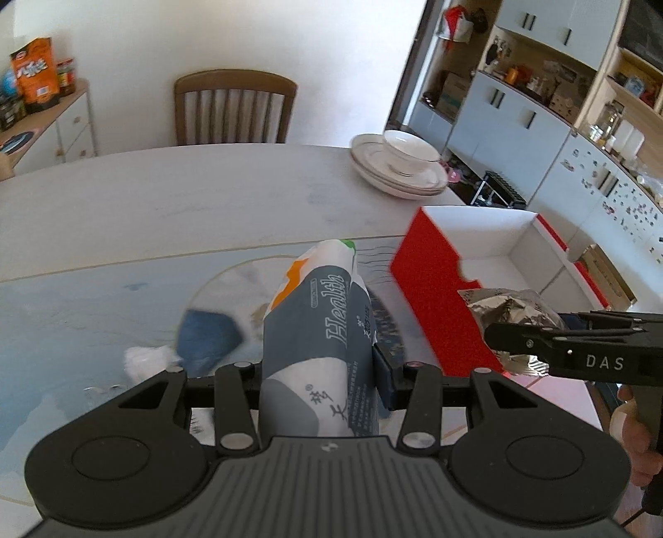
### How far back from the lens is pixel (476, 238)?
Around 43.6 cm.

### Report the depth value at the foil packet near (509, 308).
About 18.8 cm.

### 60 cm — is the red box near (435, 289) closer than that to the camera? Yes or no?
Yes.

